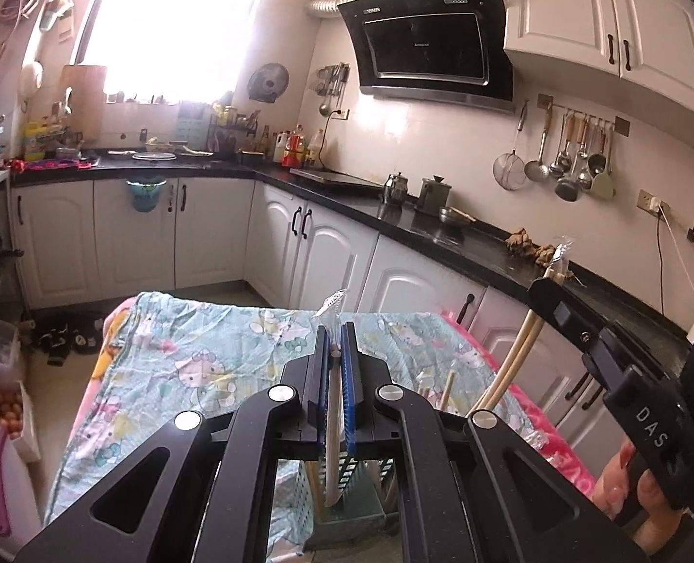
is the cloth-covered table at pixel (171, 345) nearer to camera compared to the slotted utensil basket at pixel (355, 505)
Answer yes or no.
No
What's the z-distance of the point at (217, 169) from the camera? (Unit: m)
1.251 metres
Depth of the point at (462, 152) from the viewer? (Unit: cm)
121.5 centimetres
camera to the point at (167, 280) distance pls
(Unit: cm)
131.8 centimetres
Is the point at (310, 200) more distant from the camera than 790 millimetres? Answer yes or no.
Yes
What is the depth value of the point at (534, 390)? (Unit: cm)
64.9 centimetres
